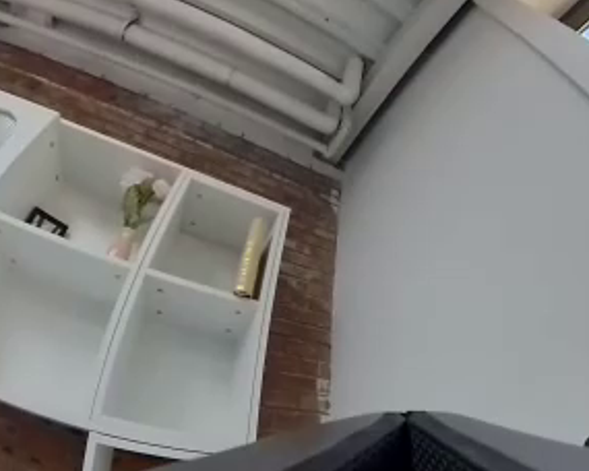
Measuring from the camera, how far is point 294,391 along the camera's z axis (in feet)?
3.163

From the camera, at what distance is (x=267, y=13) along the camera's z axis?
1.451m

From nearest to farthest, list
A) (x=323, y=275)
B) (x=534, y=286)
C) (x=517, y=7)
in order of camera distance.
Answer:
(x=534, y=286)
(x=517, y=7)
(x=323, y=275)

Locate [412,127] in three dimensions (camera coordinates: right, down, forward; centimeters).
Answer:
(44.7, -44.4, 115.2)

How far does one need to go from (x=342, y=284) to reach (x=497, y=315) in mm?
752

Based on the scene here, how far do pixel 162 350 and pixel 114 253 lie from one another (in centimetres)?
27.9

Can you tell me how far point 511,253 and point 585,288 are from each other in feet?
0.586

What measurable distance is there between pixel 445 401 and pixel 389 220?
2.133 ft

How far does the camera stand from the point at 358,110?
5.003 feet

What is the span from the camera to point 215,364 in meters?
0.874

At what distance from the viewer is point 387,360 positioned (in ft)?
2.500

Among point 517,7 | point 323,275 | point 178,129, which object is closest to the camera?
point 517,7

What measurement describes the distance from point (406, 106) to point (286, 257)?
852 millimetres

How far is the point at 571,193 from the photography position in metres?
0.405

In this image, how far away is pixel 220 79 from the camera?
52.33 inches

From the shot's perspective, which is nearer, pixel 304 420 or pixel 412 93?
pixel 304 420

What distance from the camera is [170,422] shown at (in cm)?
74.6

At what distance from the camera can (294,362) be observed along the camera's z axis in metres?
1.025

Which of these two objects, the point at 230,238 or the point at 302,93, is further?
the point at 302,93

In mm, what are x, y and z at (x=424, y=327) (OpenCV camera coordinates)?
(296, 220, 669)

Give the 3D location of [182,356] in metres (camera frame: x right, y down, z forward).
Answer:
(-0.318, 0.322, 0.858)

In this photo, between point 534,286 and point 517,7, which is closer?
point 534,286

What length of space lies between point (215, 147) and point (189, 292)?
3.002 ft
